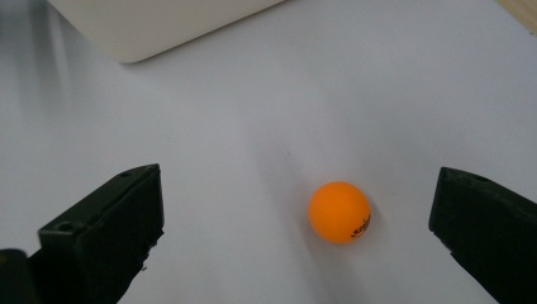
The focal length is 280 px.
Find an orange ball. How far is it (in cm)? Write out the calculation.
Pixel: (340, 212)
Edges: (308, 212), (370, 212)
Size in pixels = 370 − 308 = 62 px
Actual size ≈ 3.9 cm
Depth = focal length × actual size / size in pixels = 280 × 3.9 / 62 = 17.6 cm
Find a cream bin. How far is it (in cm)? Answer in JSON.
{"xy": [157, 24], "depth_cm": 23.8}
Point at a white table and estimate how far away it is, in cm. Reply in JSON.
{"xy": [266, 114], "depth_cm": 24.0}
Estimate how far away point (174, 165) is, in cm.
22.9
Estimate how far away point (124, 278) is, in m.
0.07
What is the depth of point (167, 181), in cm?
22.4
